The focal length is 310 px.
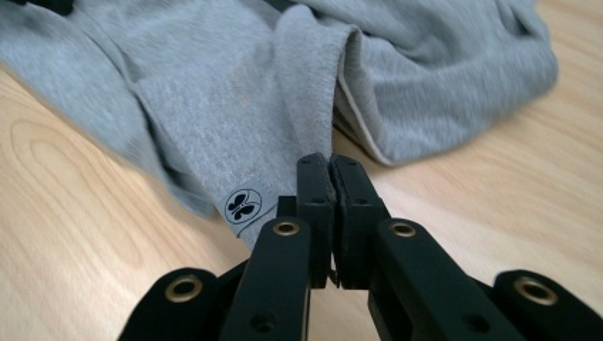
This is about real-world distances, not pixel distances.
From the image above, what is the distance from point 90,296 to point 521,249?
20.7 cm

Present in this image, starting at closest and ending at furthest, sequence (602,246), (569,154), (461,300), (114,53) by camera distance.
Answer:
(461,300), (602,246), (569,154), (114,53)

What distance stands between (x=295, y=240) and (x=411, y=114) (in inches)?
5.26

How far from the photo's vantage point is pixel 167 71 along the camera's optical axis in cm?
19.5

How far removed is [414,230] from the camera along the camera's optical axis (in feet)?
0.241

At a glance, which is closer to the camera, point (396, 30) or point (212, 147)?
point (212, 147)

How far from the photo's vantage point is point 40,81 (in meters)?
0.193

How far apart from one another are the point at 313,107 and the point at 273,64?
65 mm

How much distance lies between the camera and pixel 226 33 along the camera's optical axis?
21.4cm

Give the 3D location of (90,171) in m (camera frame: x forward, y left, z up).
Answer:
(0.169, 0.116, -0.001)

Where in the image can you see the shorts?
(285, 107)

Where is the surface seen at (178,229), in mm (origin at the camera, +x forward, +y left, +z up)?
(155, 61, -30)

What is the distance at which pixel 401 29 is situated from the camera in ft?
0.656

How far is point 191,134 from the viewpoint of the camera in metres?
0.168

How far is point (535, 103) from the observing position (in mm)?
194

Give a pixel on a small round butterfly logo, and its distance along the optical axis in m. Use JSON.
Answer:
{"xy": [243, 205], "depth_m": 0.134}

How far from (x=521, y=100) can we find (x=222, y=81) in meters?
0.178

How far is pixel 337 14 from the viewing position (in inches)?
8.11

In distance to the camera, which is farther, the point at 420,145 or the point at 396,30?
the point at 396,30
